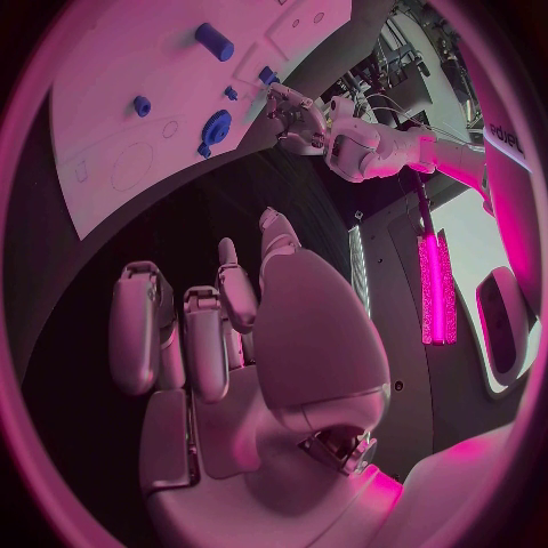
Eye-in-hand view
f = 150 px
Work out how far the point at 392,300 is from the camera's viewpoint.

134.5 cm.

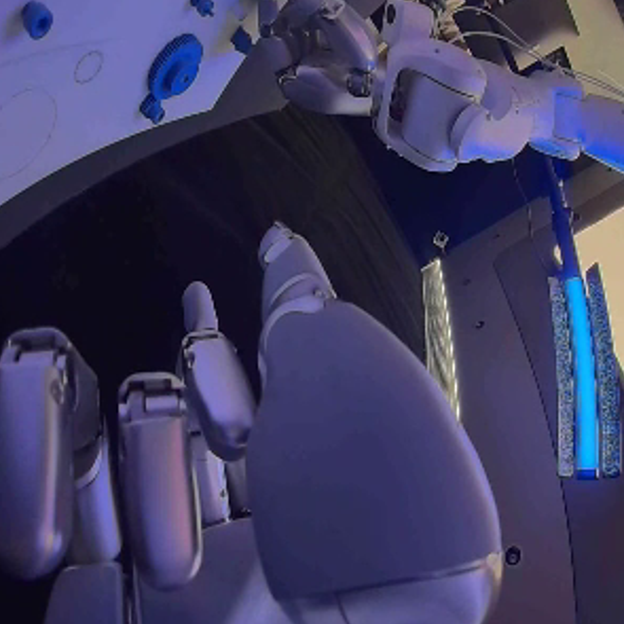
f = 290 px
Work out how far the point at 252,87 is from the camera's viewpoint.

49.4 cm.

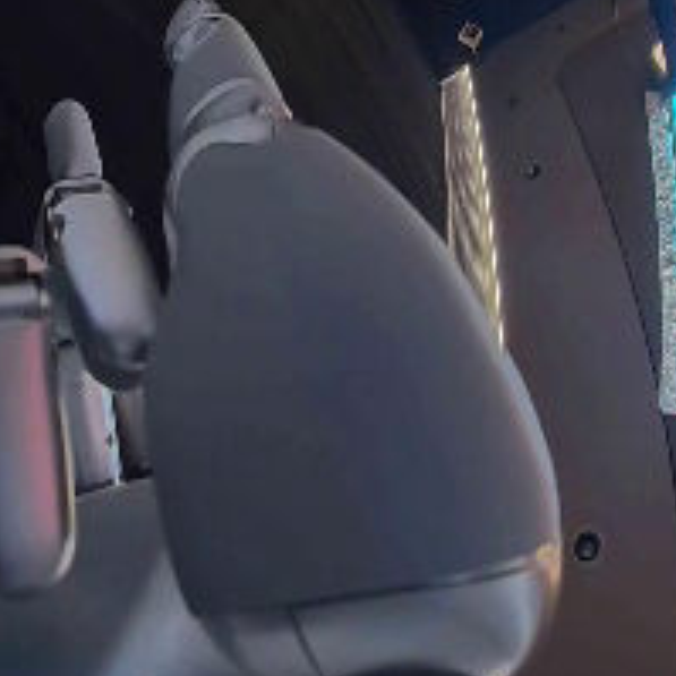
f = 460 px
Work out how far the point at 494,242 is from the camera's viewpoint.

190.4 cm.

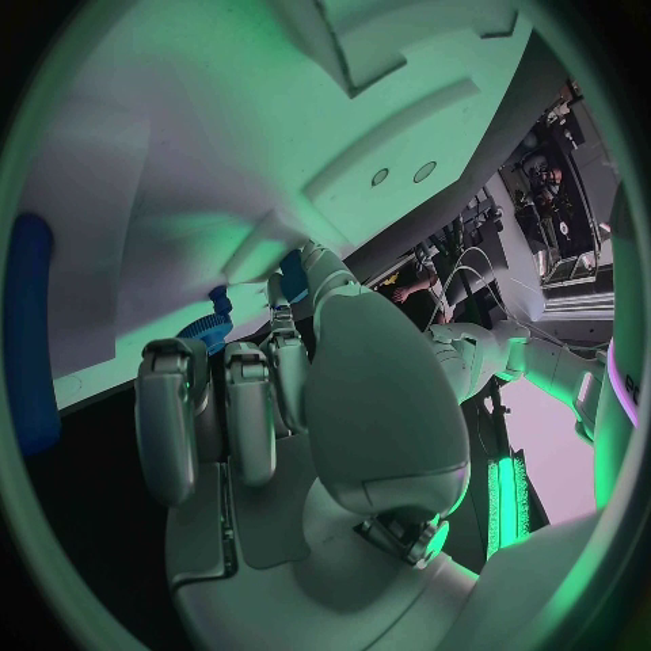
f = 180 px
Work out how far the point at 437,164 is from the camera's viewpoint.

10.9 cm.

